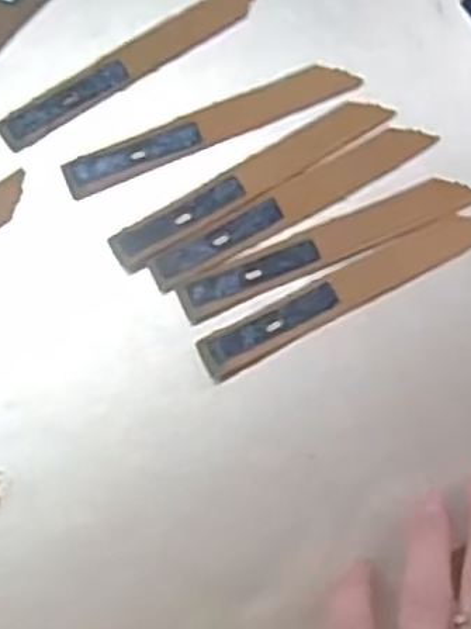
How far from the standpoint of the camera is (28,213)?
1.170 ft

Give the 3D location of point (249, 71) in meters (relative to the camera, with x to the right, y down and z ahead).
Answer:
(0.006, -0.103, 0.369)

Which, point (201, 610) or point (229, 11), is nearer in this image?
point (201, 610)

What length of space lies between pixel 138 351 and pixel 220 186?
7.2 cm

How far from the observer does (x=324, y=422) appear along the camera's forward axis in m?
0.347

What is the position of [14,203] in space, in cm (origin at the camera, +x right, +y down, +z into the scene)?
(-8.8, -4.5, 35.7)

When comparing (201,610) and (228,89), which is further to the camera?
(228,89)

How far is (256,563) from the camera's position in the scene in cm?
33.6

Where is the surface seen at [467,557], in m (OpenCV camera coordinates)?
(0.076, 0.078, 0.304)

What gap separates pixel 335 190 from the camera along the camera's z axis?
358 millimetres

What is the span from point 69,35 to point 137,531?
199 mm

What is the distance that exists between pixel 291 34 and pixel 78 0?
9.3 centimetres

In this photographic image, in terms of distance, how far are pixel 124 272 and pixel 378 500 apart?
12.8 centimetres

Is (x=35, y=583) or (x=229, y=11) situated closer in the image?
(x=35, y=583)

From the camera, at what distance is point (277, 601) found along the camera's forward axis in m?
0.333

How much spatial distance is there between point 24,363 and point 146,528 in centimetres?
7.6

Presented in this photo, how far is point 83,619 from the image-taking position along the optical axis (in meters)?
0.332

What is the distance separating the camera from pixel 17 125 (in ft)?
1.182

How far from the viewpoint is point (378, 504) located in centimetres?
34.0

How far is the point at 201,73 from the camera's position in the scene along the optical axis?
368 mm

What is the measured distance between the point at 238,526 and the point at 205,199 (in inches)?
4.87
